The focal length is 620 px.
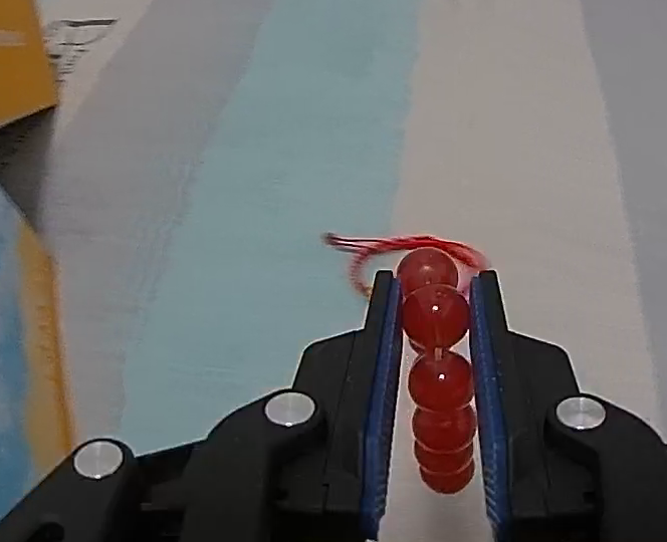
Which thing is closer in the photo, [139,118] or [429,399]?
[429,399]

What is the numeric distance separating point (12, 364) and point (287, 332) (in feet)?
0.535

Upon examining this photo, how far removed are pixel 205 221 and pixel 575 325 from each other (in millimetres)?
249

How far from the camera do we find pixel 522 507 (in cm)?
6.6

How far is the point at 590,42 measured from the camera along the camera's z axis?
1.530ft

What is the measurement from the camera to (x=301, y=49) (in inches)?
20.25

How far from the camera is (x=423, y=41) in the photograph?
0.498m

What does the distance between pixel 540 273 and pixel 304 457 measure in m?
0.306

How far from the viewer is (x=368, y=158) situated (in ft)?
1.411

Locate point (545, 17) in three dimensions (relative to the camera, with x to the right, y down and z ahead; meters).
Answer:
(0.187, -0.223, 0.493)

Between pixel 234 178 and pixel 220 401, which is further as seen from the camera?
pixel 234 178

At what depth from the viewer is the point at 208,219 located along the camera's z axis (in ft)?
1.384

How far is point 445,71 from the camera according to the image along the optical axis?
1.545ft

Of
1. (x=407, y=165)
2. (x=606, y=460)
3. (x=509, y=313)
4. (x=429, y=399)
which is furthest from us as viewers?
(x=407, y=165)

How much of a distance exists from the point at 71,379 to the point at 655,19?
0.556 m

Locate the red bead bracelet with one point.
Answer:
[438,370]

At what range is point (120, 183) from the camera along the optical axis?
1.500 ft

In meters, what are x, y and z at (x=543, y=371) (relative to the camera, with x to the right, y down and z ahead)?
(0.030, 0.016, 0.087)
